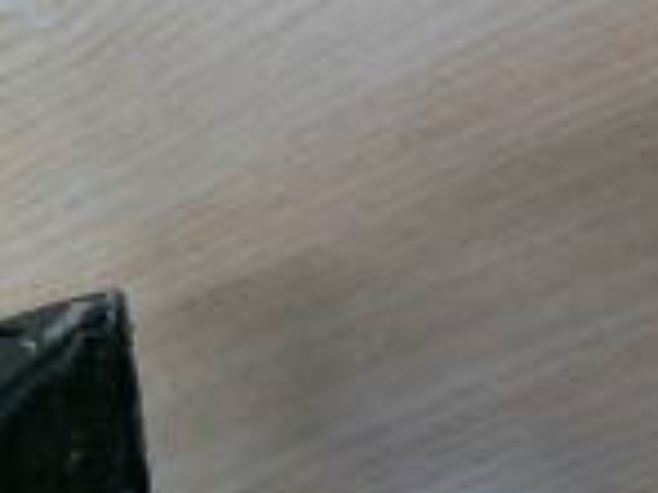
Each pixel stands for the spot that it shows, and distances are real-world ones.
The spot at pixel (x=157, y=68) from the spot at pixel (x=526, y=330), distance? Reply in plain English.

The direct distance between the spot at pixel (x=157, y=68) and the spot at pixel (x=526, y=330) works out to 4.8 centimetres.

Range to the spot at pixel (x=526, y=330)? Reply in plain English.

Relative to the camera, the spot at pixel (x=526, y=330) sits at a depth of 10.4 centimetres.

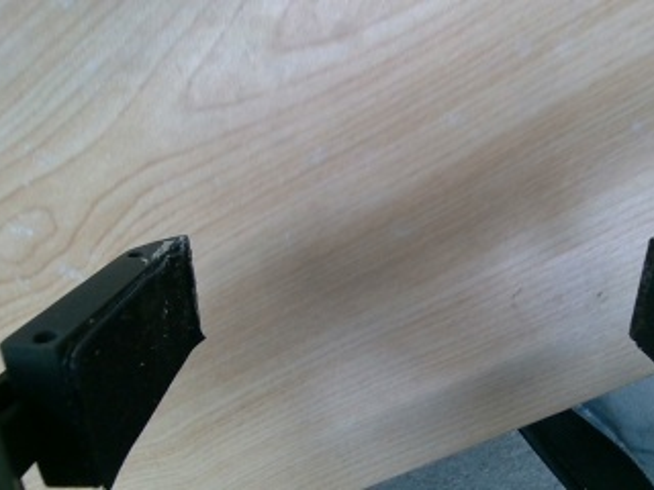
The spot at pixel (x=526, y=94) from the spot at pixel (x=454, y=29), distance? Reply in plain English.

The direct distance between the spot at pixel (x=526, y=94) and the spot at pixel (x=454, y=29) works out to 2.3 centimetres.

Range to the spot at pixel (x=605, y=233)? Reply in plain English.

Relative to the camera, the spot at pixel (x=605, y=233) sits at a depth of 10.6 centimetres.

